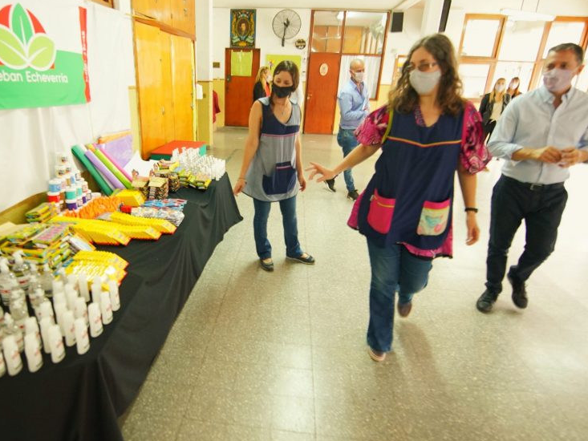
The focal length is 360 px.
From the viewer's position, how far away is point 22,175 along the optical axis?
1.89m

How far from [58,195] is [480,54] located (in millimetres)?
10913

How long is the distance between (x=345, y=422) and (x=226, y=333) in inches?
31.8

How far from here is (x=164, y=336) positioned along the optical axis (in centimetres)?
169

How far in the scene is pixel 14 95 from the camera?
1.75 m

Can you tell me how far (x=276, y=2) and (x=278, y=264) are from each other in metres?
8.38

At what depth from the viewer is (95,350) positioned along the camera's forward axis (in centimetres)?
116

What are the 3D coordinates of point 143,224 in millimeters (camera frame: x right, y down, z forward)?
(-852, 21, 1953)

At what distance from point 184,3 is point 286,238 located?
4174 millimetres

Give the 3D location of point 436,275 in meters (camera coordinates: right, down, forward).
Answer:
(1.11, 0.44, 3.06)

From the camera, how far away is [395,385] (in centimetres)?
190

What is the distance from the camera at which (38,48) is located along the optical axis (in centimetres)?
192

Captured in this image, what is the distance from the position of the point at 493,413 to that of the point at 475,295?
112cm

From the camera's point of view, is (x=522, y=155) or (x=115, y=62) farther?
(x=115, y=62)

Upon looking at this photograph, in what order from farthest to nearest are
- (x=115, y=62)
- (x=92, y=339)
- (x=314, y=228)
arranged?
(x=314, y=228) → (x=115, y=62) → (x=92, y=339)

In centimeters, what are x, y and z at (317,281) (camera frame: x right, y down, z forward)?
(16, 46, 279)

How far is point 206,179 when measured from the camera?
277 centimetres

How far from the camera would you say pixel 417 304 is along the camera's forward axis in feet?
8.64

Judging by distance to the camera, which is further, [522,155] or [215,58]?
[215,58]

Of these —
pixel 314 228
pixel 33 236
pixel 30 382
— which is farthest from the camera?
pixel 314 228

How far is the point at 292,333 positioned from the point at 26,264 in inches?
57.1

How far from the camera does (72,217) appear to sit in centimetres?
191

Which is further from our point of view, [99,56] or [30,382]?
[99,56]
